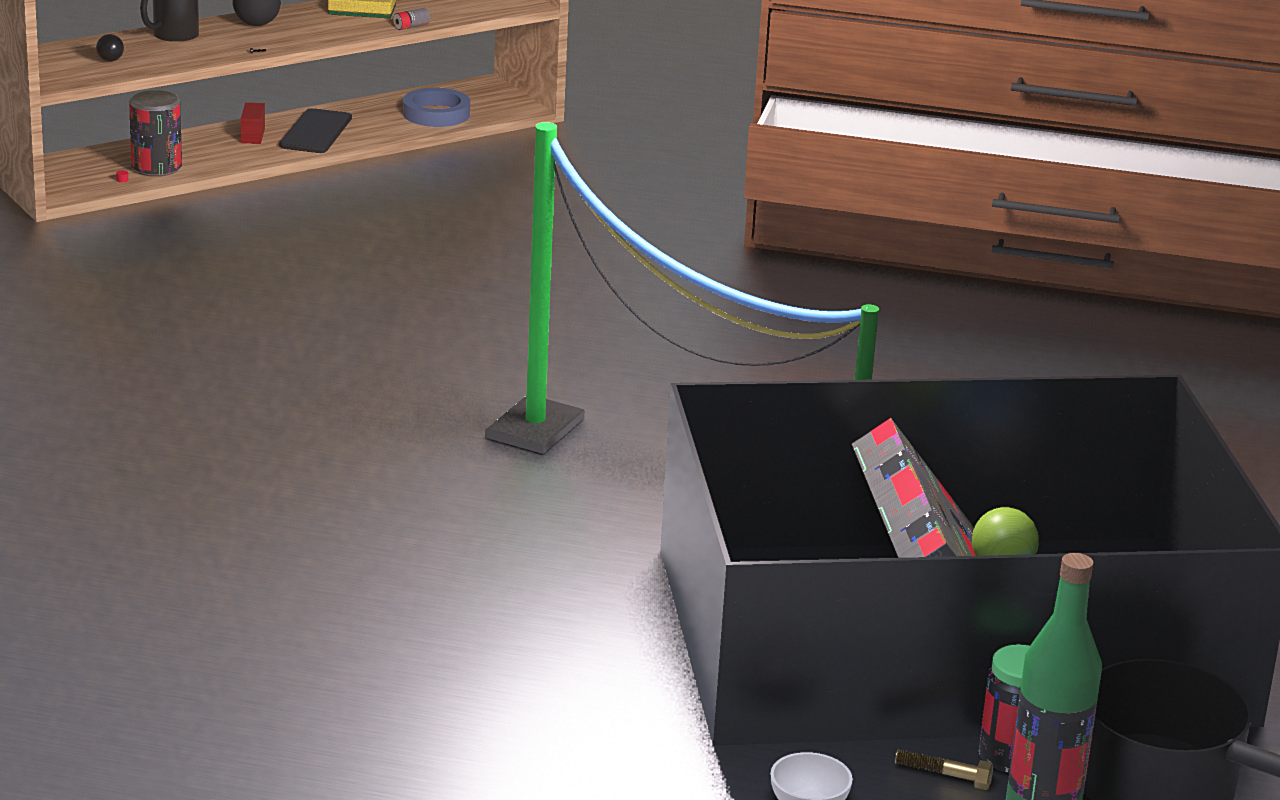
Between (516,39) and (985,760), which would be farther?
(516,39)

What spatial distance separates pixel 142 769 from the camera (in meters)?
2.845

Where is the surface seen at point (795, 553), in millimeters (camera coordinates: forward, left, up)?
(3286, -182, -180)

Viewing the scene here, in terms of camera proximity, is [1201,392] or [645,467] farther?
[1201,392]

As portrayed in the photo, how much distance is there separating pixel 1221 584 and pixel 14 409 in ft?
4.979

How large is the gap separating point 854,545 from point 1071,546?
26.0cm

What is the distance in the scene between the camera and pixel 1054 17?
3797mm

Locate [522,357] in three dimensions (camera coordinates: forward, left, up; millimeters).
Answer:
(3708, 155, 56)

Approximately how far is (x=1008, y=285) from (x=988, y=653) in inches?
45.45

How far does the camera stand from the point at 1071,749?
2771 mm

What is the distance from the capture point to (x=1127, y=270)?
3938 mm

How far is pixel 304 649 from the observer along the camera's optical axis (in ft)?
10.030

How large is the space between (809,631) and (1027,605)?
0.751 feet

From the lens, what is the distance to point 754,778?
2.884m

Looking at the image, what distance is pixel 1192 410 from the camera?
321.0cm

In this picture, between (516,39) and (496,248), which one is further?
(516,39)

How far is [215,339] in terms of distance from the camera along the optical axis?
146.08 inches
